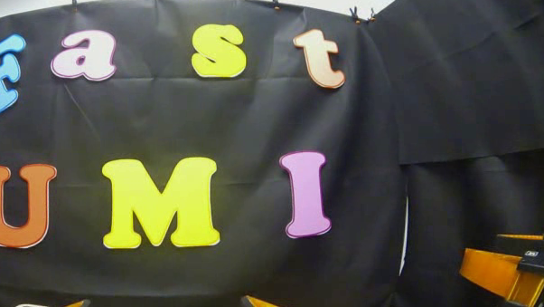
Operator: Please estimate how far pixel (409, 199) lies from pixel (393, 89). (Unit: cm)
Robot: 50.2cm.
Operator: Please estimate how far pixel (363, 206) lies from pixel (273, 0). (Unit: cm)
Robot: 103.7cm.
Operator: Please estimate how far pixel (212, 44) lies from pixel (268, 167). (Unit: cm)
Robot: 54.6cm.
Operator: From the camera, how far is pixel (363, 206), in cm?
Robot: 100.1cm.
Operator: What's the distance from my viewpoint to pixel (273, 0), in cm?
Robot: 117.1cm.
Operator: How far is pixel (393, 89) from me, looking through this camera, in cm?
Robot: 114.9cm.
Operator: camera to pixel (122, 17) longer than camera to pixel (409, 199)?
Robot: Nope.
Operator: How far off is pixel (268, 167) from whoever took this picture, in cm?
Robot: 93.8cm.
